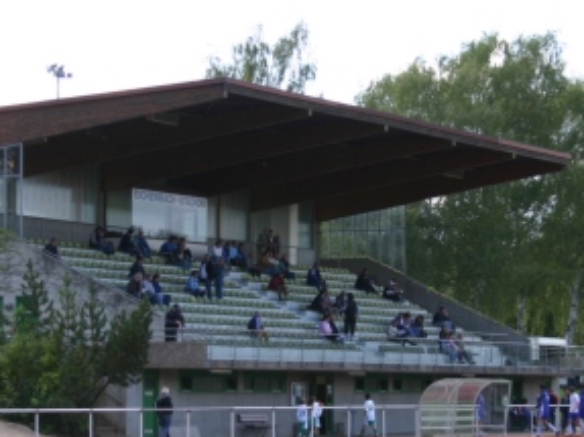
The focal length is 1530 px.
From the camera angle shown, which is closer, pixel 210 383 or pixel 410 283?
pixel 210 383

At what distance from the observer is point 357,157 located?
58.5 m

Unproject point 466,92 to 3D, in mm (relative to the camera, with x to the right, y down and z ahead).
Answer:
(8196, -5903, 71985)

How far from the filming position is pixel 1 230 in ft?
162

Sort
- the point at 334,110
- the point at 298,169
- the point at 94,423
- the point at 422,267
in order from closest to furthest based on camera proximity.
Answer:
the point at 94,423 → the point at 334,110 → the point at 298,169 → the point at 422,267

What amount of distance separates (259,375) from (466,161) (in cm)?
1480

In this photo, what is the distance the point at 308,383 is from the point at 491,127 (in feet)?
71.9

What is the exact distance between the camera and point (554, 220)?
7195 cm

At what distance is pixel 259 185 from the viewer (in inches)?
2444

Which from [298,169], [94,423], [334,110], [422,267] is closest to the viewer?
[94,423]

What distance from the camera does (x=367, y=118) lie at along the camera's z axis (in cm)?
5165

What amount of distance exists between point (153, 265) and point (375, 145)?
994cm

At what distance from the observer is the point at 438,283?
73.6 m

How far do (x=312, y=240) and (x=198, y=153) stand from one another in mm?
12668

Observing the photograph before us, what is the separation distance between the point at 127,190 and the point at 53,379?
16.6 meters

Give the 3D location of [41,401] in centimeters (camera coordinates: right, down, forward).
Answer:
(-699, 511, 4238)

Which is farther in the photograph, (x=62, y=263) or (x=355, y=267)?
(x=355, y=267)

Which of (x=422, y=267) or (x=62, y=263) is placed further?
(x=422, y=267)

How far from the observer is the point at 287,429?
4729 cm

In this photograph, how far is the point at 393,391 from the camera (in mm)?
56462

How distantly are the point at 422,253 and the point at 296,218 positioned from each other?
9349 millimetres

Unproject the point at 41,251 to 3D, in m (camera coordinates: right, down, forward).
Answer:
(-8.00, 1.04, 48.71)

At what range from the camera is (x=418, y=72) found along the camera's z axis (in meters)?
73.1
